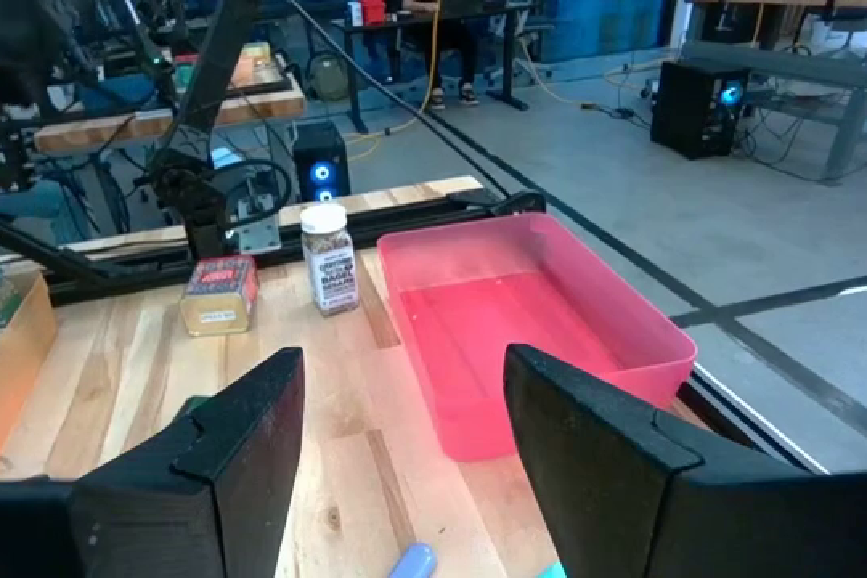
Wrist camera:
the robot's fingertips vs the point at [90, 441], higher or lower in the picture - Higher
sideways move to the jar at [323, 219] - Left by 5.5 cm
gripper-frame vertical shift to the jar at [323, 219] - Down by 5.9 cm
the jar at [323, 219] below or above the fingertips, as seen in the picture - Above
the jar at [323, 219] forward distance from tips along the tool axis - 41.0 cm
